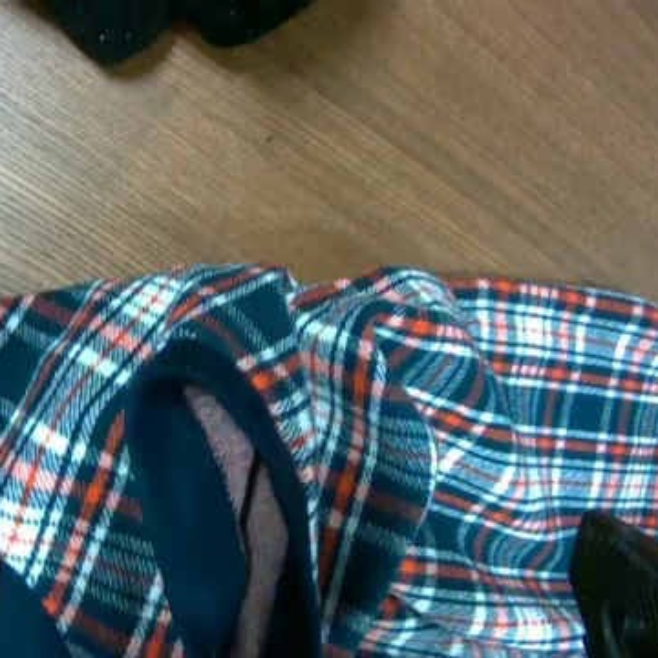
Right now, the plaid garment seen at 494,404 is 16.9 cm from the gripper tips.
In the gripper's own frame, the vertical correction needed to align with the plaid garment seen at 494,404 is 6.1 cm down.
